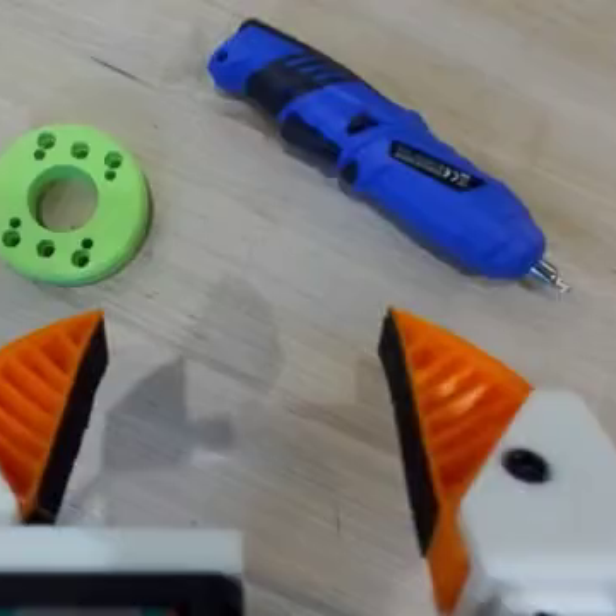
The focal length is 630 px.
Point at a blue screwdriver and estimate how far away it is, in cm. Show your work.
Location: (377, 144)
Edge pixels: (228, 37), (562, 288)
Span in pixels = √((562 − 228)² + (288 − 37)²) = 418 px
Actual span ≈ 23.2 cm
Depth = focal length × actual span ÷ span in pixels = 630 × 23.2 ÷ 418 = 35.0 cm
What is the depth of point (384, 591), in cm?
32.3
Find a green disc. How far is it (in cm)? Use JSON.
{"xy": [64, 204], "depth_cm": 35.2}
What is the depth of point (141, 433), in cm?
33.4
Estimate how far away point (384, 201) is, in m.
0.332
